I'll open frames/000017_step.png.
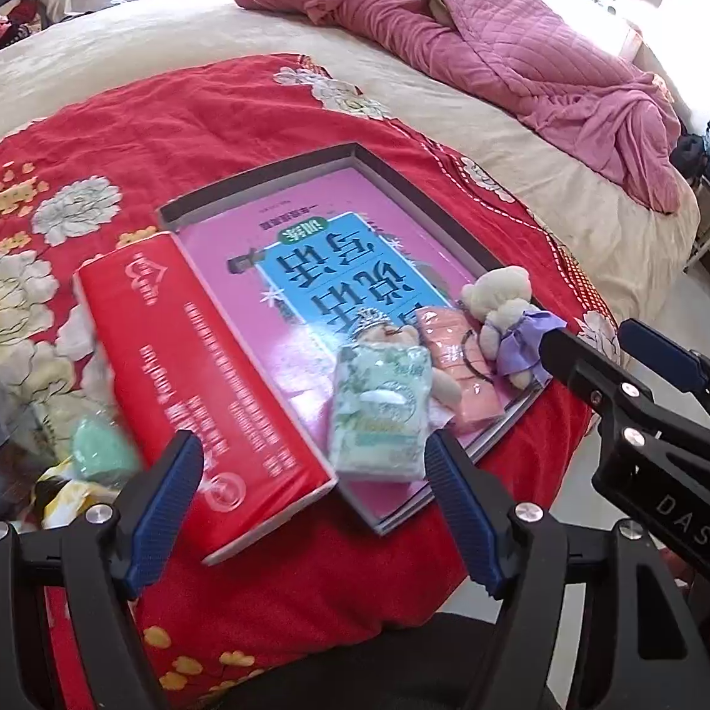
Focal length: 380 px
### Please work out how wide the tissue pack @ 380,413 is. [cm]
~5.3 centimetres

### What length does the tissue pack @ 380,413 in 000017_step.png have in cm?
~7.8 centimetres

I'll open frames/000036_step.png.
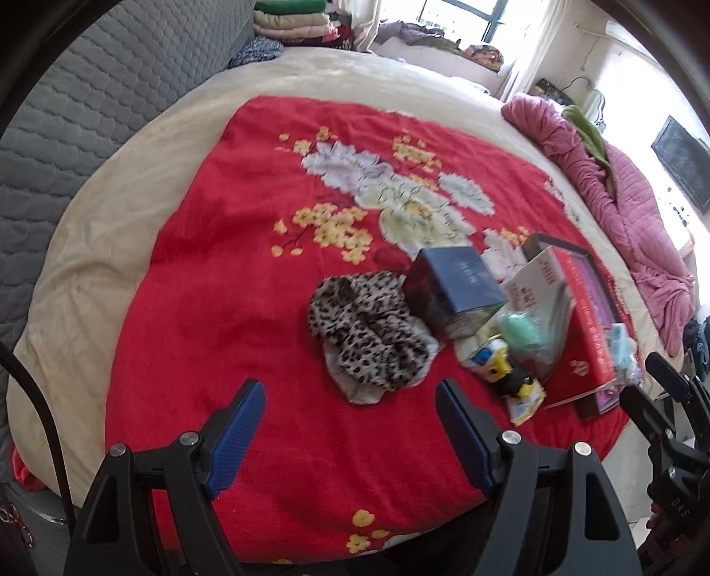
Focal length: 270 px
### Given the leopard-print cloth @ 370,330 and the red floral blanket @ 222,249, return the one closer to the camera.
the leopard-print cloth

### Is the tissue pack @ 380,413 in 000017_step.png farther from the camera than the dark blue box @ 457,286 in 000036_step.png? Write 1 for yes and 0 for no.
0

